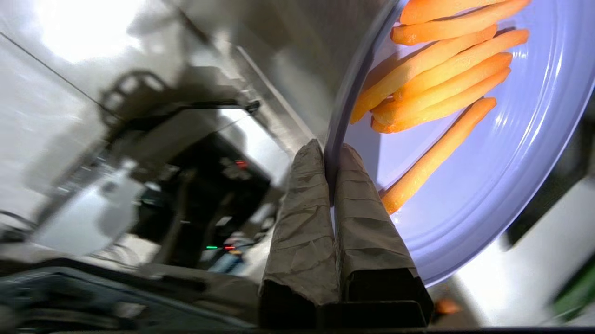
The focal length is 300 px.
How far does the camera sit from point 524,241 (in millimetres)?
562
